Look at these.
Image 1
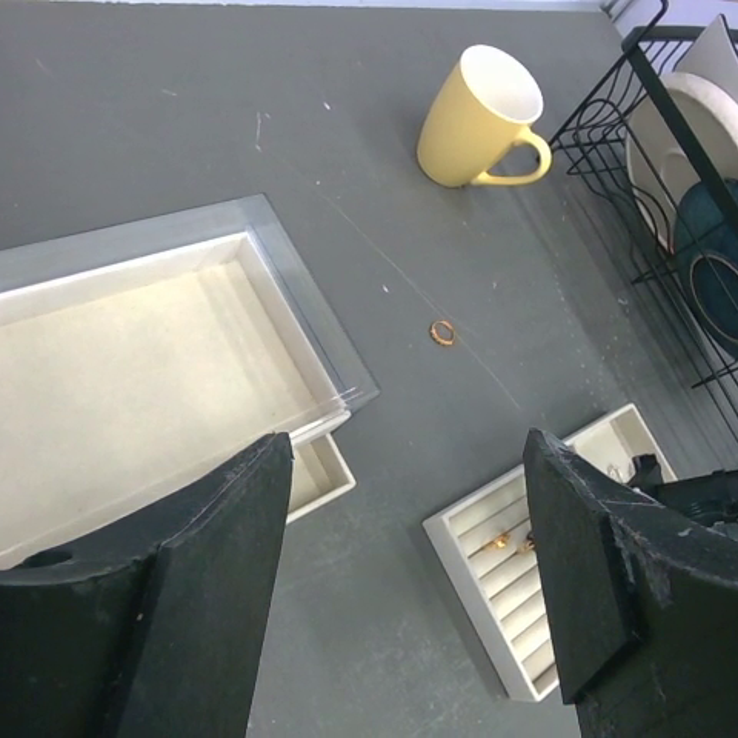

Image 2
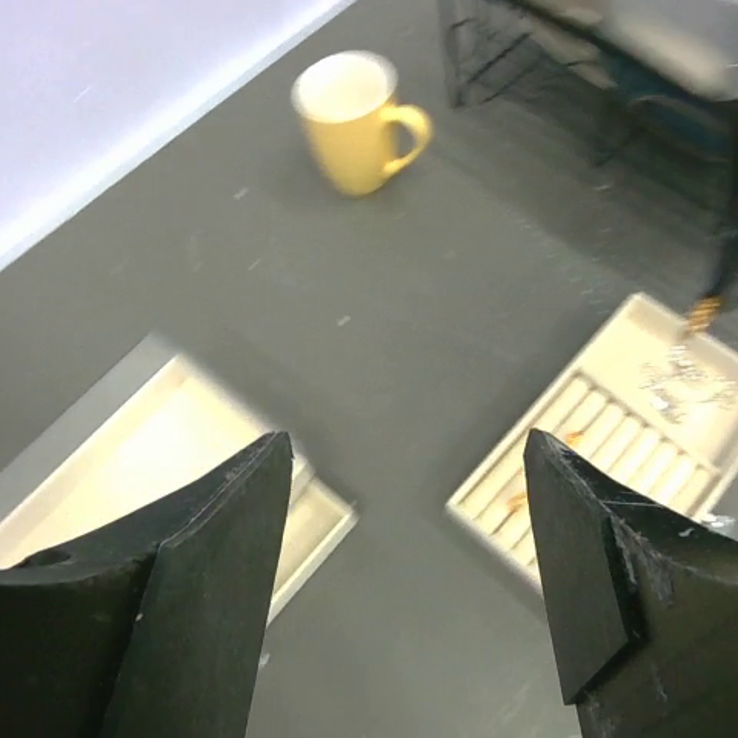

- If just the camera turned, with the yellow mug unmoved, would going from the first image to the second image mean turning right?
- Yes
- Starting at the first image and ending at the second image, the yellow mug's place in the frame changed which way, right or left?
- Left
